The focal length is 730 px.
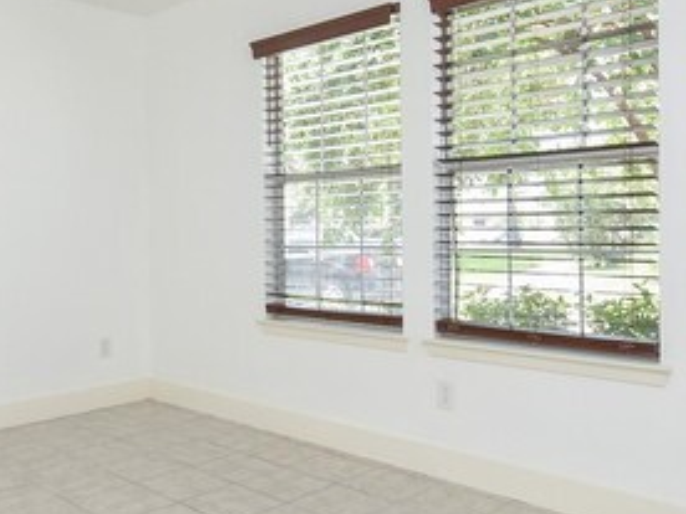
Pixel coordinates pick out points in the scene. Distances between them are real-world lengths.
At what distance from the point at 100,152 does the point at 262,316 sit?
1.55m

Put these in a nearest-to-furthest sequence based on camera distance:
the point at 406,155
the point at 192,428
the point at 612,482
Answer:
the point at 612,482 → the point at 406,155 → the point at 192,428

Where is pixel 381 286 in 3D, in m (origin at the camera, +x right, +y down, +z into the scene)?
(0.17, 0.14, 3.70)

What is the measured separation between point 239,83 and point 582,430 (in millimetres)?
2599

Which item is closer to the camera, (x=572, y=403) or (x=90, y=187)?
(x=572, y=403)

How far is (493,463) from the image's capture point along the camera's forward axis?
3.24m

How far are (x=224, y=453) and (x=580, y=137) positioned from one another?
224cm

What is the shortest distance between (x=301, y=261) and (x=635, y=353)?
70.4 inches

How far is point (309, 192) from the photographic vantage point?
13.1ft

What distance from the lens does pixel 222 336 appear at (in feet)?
14.5

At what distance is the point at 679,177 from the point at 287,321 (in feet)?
6.81

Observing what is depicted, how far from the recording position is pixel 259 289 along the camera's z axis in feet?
13.8

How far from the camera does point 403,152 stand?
11.5 ft

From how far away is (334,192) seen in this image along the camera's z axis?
389cm

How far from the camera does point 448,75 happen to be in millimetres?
3353

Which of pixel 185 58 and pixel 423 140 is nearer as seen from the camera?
pixel 423 140

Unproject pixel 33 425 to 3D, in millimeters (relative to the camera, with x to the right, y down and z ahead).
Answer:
(-1825, 989, 4125)

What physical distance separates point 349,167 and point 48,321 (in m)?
2.08

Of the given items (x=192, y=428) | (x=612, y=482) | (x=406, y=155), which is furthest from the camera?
(x=192, y=428)

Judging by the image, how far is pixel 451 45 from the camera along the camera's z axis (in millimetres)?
3338

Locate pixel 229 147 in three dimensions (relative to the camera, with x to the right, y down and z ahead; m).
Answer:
(-0.70, -0.66, 4.33)

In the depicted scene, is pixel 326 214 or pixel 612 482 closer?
pixel 612 482

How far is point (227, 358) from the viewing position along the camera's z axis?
439 centimetres
